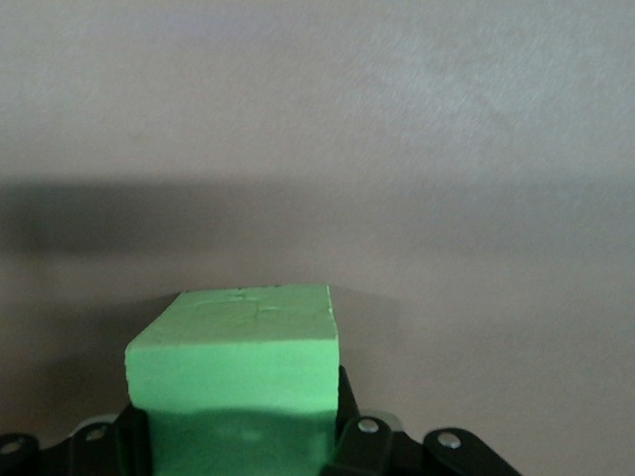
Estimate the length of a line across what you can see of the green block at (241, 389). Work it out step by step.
True size ~ 5.8 cm
Edge pixels: (129, 389), (337, 389)
Apparent size = 337 - 129 = 208 px
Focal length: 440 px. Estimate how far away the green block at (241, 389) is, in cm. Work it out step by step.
Distance = focal length * true size / apparent size = 440 * 5.8 / 208 = 12.3 cm
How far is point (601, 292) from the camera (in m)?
0.170
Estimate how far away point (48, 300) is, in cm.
18.0
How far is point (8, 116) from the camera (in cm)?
16.7
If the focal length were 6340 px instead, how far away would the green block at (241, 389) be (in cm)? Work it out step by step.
Distance = focal length * true size / apparent size = 6340 * 5.8 / 208 = 176.8 cm
